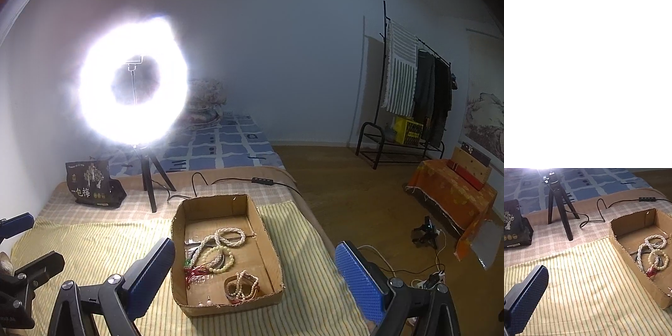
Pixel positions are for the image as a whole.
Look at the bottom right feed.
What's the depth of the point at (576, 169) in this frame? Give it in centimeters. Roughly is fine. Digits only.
103
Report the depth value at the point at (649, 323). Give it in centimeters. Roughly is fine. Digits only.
29
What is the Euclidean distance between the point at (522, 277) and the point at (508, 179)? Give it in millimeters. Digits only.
938
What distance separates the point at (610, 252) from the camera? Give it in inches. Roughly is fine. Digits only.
17
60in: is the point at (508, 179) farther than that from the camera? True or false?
false
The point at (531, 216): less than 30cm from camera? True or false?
false
